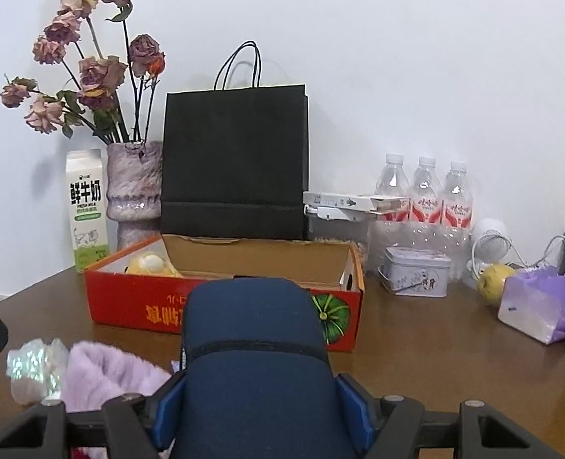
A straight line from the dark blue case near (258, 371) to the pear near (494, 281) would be 20 in long.
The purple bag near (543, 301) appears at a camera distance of 16 in.
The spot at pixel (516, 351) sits 15 in from the camera.
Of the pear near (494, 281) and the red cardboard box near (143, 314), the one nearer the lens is the red cardboard box.
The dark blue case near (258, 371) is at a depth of 5 in.
